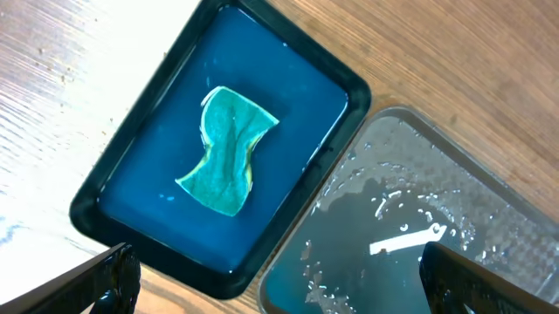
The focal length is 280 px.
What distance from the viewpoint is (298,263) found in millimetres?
342

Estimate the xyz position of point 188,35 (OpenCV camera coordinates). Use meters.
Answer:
(-0.086, -0.114, 0.263)

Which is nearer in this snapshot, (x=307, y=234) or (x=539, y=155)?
(x=307, y=234)

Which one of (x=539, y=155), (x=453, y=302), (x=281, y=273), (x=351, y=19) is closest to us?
(x=453, y=302)

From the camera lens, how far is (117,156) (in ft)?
0.914

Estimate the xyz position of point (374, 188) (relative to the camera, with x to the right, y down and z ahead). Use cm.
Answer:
(11.4, 3.8, 34.3)

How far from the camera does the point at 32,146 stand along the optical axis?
0.270 m

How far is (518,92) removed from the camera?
0.360 m

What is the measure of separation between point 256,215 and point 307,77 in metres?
0.164

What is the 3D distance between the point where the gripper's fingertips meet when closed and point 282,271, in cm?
26.5

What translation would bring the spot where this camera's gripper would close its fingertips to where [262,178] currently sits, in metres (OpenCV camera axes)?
(-0.019, -0.011, 0.221)

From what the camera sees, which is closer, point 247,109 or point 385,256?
point 247,109

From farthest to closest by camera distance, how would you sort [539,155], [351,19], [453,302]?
1. [539,155]
2. [351,19]
3. [453,302]

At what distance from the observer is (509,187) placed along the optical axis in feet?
1.245

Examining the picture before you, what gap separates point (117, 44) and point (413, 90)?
322 mm

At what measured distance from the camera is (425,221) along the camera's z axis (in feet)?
1.193

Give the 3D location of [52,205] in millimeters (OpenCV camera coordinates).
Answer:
(-228, 48, 282)

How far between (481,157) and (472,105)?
70mm

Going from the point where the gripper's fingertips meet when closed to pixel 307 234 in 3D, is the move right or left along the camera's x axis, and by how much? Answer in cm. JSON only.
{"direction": "right", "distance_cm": 3.3}

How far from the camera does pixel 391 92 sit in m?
0.330

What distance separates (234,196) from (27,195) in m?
0.203

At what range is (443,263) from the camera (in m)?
0.082

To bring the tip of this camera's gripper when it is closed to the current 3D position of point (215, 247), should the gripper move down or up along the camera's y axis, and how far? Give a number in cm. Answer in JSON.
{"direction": "down", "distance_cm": 6.7}

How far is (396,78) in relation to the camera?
32.8 cm

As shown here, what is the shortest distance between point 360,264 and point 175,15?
1.152ft

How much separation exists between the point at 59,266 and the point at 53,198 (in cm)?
7.4
